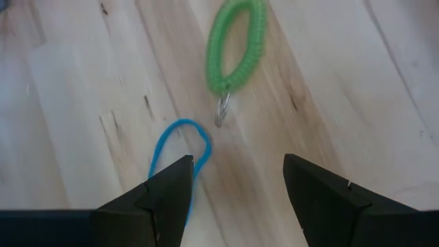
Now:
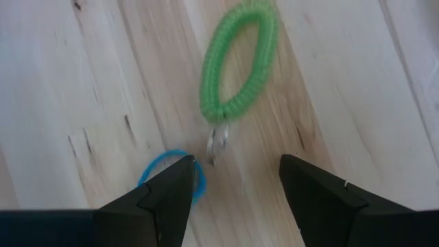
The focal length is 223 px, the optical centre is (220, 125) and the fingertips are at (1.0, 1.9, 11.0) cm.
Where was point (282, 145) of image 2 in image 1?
[277, 107]
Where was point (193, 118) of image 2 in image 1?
[202, 92]
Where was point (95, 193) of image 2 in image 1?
[123, 165]
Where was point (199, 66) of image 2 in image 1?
[203, 50]
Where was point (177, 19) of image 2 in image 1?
[186, 17]
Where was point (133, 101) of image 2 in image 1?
[151, 83]
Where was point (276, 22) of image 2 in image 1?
[264, 5]
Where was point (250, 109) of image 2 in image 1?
[248, 79]
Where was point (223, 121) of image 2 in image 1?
[227, 91]
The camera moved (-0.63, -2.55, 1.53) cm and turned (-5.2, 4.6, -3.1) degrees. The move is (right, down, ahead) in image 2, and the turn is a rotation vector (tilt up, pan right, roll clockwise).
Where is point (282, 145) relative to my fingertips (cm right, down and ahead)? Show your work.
Match in image 1: (277, 107)
Lens distortion: small
Corrected for the turn = (277, 107) rotated by (5.2, -4.6, 3.1) degrees = (260, 90)
Disparity in y = 90 - 145 = -55 px
Pixels from centre = 90 - 125 = -35 px
Depth = (focal length * move down - pixels from centre * move ahead) / disparity = (223 * (-2.55) - (-35) * 1.53) / (-55) = (-568.65 - (-53.55)) / (-55) = -515.1 / (-55) = 9.4 cm
Right of the camera = (x - centre x) * depth / focal length = (282 - 220) * 9.4 / 223 = 2.6 cm
Down from the camera = (y - centre y) * depth / focal length = (145 - 125) * 9.4 / 223 = 0.8 cm
Offset = (right, down, depth) - fingertips = (2.6, 0.8, 9.4) - (1.0, 1.9, 11.0) = (1.6, -1.1, -1.6) cm
Would closing now pinch that exact spot? maybe
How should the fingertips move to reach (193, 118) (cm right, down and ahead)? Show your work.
Match in image 1: (202, 92)
Lens distortion: small
Corrected for the turn = (202, 92) rotated by (5.2, -4.6, 3.1) degrees = (186, 69)
Disparity in y = 69 - 118 = -49 px
Pixels from centre = 69 - 125 = -56 px
Depth = (focal length * move down - pixels from centre * move ahead) / disparity = (223 * (-2.55) - (-56) * 1.53) / (-49) = (-568.65 - (-85.68)) / (-49) = -482.97 / (-49) = 9.9 cm
Right of the camera = (x - centre x) * depth / focal length = (193 - 220) * 9.9 / 223 = -1.2 cm
Down from the camera = (y - centre y) * depth / focal length = (118 - 125) * 9.9 / 223 = -0.3 cm
Offset = (right, down, depth) - fingertips = (-1.2, -0.3, 9.9) - (1.0, 1.9, 11.0) = (-2.2, -2.2, -1.1) cm
Would closing now pinch that exact spot? no
